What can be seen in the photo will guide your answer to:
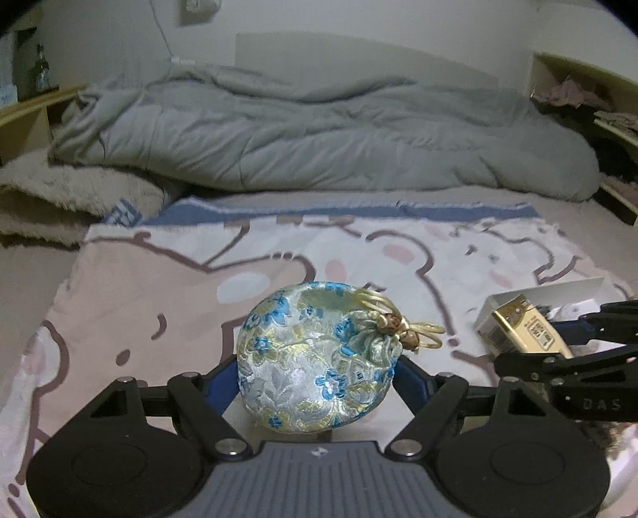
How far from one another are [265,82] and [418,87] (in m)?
0.529

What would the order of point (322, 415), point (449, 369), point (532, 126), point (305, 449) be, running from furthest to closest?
point (532, 126), point (449, 369), point (322, 415), point (305, 449)

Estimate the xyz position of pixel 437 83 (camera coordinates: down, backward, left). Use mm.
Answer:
(-773, -845, -444)

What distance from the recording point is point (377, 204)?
1.830 feet

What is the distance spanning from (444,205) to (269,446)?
0.633 meters

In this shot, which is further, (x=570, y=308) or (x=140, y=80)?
(x=140, y=80)

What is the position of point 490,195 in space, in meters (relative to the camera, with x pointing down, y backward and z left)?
(-0.250, -0.663, -0.456)

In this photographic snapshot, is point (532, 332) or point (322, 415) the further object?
point (532, 332)

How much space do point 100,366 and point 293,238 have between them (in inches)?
11.77

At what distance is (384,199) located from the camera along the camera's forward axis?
0.578m

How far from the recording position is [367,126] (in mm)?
697

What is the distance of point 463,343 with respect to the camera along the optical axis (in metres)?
0.298

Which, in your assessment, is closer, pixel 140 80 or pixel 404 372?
pixel 404 372

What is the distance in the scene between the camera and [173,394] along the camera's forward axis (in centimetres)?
8.3

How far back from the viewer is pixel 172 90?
0.553 meters

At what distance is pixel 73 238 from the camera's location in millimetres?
401

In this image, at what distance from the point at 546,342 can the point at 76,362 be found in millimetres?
431

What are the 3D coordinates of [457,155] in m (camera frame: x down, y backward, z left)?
(-0.352, -0.658, -0.365)

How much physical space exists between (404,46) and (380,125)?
53.6cm

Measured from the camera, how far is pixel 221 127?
20.29 inches

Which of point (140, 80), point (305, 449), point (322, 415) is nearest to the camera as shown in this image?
point (305, 449)

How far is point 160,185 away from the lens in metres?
0.517

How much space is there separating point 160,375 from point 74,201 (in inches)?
15.37
